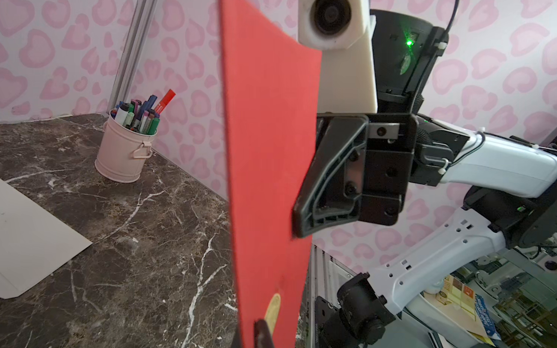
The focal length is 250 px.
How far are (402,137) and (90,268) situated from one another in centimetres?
41.2

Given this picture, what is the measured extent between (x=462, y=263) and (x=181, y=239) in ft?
1.593

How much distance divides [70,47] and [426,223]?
978 mm

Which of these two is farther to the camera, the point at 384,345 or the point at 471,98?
the point at 471,98

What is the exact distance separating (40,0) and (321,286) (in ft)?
2.638

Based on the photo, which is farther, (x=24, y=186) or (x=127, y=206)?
(x=127, y=206)

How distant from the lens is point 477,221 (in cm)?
42.6

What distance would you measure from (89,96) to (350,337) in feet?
2.643

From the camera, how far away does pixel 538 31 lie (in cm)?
62.1

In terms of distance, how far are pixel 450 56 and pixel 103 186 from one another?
2.666ft

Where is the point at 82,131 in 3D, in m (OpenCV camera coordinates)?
(-0.465, -0.094, 0.558)

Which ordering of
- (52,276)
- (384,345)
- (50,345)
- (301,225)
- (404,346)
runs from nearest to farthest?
(301,225) < (50,345) < (52,276) < (384,345) < (404,346)

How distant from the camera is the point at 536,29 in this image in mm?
620

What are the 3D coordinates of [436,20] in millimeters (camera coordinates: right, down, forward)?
(353, -323, 634)

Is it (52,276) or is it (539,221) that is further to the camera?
(539,221)

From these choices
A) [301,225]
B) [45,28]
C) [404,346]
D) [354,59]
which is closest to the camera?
[301,225]

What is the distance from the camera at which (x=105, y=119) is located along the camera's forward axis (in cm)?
66.1

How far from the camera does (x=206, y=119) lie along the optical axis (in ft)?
2.427

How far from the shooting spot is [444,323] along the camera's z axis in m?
0.765

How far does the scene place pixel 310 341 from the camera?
47.4 cm

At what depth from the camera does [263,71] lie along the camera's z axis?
0.067 meters

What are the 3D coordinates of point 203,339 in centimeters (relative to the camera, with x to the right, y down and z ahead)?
(-11.2, 23.0, 35.0)

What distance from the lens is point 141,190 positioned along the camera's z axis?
52.2 cm
